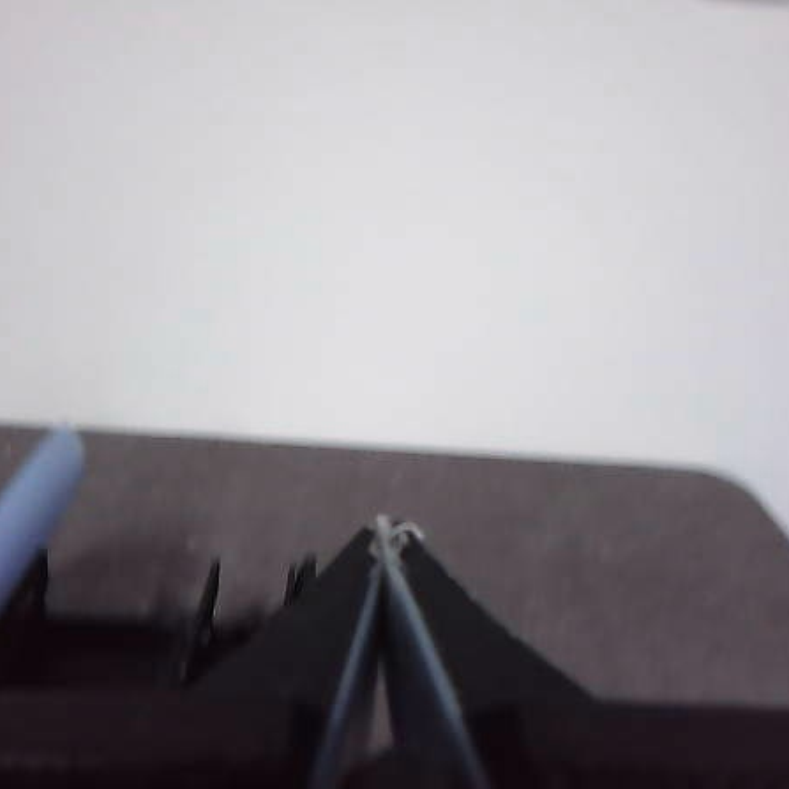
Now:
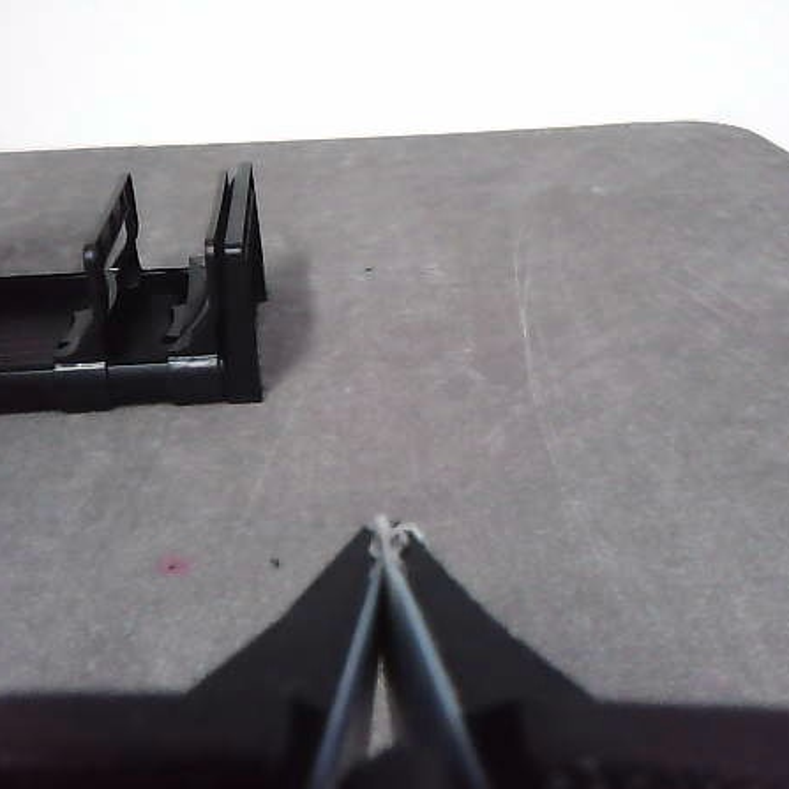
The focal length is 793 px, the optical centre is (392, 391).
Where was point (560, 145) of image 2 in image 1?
[581, 484]
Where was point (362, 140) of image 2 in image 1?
[411, 452]
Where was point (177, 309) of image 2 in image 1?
hidden
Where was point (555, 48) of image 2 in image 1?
[584, 401]
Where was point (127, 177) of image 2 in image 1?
[216, 561]
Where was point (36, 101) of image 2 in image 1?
[145, 395]
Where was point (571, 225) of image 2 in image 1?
[577, 598]
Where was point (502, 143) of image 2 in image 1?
[530, 474]
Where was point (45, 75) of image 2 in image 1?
[156, 377]
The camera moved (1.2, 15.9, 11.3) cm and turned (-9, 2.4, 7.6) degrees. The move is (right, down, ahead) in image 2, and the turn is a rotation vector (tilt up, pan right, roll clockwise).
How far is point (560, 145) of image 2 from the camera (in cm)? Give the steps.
Match in image 1: (581, 484)
Lens distortion: small
Without the rotation = (581, 484) rotated by (9, -2.4, -7.6) degrees = (548, 336)
Shift in y = 336 - 145 = 191 px
Pixels from centre = 336 - 391 = -55 px
Depth = (focal length * move down - pixels from centre * move ahead) / shift = (793 * 15.9 - (-55) * 11.3) / 191 = (12608.7 - (-621.5)) / 191 = 13230.2 / 191 = 69.3 cm
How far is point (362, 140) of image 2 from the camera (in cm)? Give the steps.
Match in image 1: (411, 452)
Lens distortion: small
Without the rotation = (411, 452) rotated by (9, -2.4, -7.6) degrees = (377, 327)
Shift in y = 327 - 140 = 187 px
Pixels from centre = 327 - 391 = -64 px
Depth = (focal length * move down - pixels from centre * move ahead) / shift = (793 * 15.9 - (-64) * 11.3) / 187 = (12608.7 - (-723.2)) / 187 = 13331.9 / 187 = 71.3 cm
